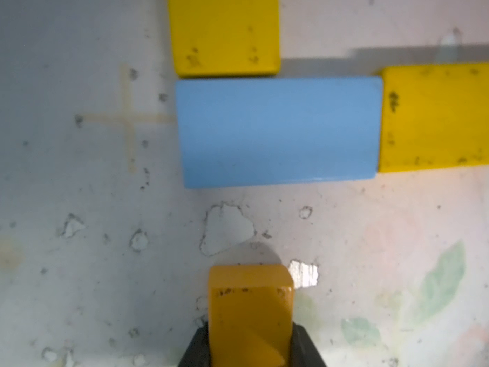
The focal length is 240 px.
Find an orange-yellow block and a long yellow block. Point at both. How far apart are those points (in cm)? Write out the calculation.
Orange-yellow block: at (251, 291), depth ≈ 7.5 cm
Long yellow block: at (223, 5), depth ≈ 6.0 cm
Difference in the image plane ≈ 7.4 cm
Depth difference = 7.5 − 6.0 = 1.5 cm
Total distance = √(difference in the image plane² + depth difference²) = √(7.4² + 1.5²) = 7.6 cm
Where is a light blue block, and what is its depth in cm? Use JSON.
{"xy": [265, 131], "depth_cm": 6.7}
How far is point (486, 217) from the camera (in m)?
0.095
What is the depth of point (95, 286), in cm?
8.6
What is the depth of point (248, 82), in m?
0.064
